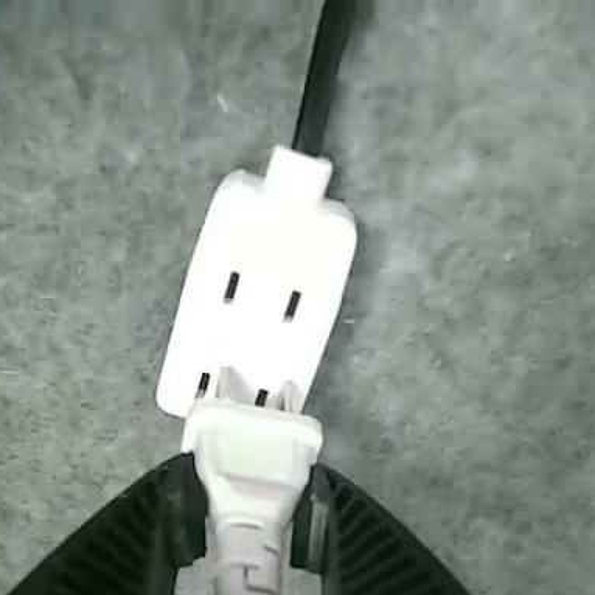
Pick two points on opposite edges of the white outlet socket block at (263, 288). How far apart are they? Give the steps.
Actual size ≈ 4.7 cm
Endpoints: (238, 379), (302, 154)
Size in pixels = √((302 - 238)² + (379 - 154)²) = 234 px
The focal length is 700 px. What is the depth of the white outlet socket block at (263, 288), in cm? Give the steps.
Distance = focal length × actual size / size in pixels = 700 × 4.7 / 234 = 14.1 cm
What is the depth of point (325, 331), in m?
0.143
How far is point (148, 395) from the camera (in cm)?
17.0
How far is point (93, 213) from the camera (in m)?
0.150
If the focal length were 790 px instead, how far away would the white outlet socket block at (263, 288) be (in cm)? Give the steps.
Distance = focal length × actual size / size in pixels = 790 × 4.7 / 234 = 15.9 cm
